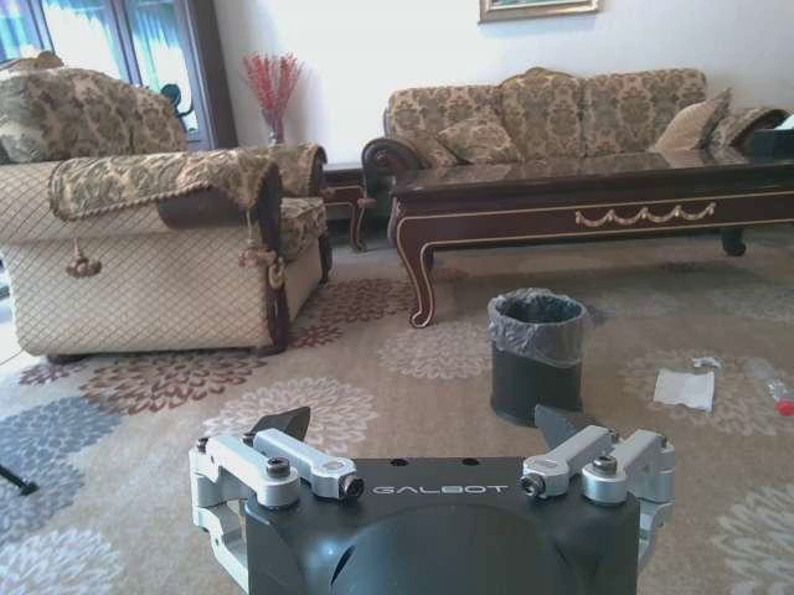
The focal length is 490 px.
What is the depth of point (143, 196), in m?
1.318
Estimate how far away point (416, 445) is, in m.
1.117
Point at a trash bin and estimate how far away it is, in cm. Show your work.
Position in the image: (539, 329)
Opposite edges: (492, 358), (583, 355)
Apparent span = √((583 − 492)² + (358 − 355)²) = 91 px
Real span ≈ 20.3 cm
Distance = focal length × real span / apparent span = 490 × 20.3 / 91 = 109.3 cm
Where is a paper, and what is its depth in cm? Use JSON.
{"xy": [676, 389], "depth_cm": 124.5}
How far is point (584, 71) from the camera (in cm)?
333.6
